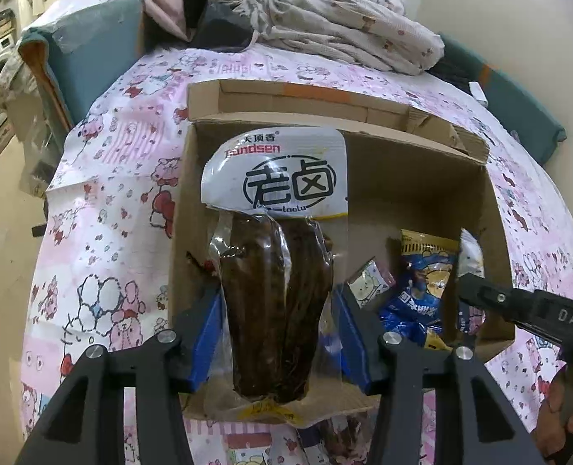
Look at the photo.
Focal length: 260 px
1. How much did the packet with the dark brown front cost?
I can't tell what it cost from the photo.
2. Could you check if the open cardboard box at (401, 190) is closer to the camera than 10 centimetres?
no
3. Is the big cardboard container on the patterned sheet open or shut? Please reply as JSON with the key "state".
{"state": "open"}
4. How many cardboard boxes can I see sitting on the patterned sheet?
There is one cardboard box.
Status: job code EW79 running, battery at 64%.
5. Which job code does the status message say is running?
Job code EW79.
